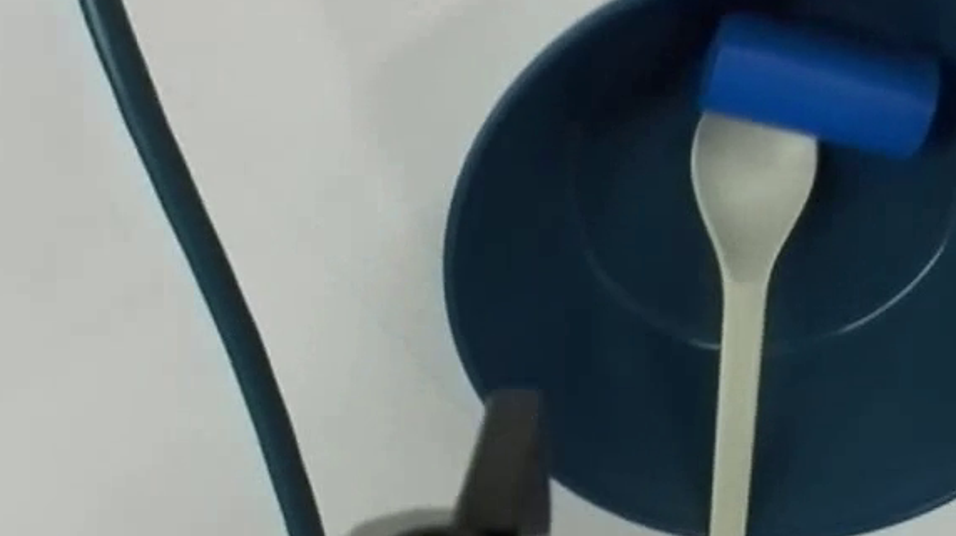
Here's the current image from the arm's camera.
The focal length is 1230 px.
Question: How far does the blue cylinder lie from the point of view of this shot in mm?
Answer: Roughly 319 millimetres

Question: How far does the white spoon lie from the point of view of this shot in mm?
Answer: Roughly 367 millimetres

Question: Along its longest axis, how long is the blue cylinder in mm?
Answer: Roughly 63 millimetres

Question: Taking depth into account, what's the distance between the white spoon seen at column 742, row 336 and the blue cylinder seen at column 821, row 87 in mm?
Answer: Roughly 84 millimetres

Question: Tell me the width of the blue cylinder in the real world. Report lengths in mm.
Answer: Roughly 27 millimetres

